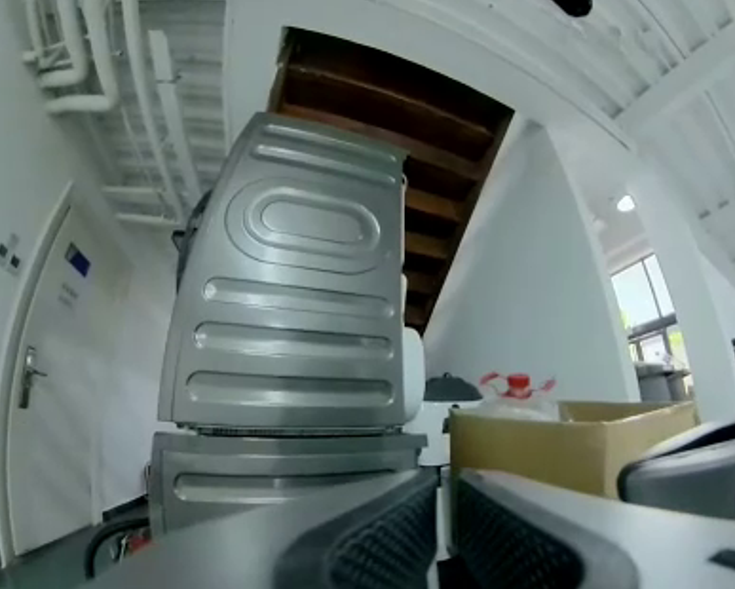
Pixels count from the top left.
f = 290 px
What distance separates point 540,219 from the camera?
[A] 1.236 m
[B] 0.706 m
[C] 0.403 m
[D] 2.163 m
[A] 1.236 m

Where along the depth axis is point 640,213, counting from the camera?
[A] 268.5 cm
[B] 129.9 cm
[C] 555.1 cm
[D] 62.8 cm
[B] 129.9 cm

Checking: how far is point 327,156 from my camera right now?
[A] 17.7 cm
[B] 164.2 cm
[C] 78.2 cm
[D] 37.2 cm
[C] 78.2 cm

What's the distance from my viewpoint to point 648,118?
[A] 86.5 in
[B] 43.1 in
[B] 43.1 in

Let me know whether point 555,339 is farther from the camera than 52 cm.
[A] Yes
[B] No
[A] Yes

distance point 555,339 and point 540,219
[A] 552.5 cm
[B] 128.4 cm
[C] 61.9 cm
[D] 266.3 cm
[C] 61.9 cm

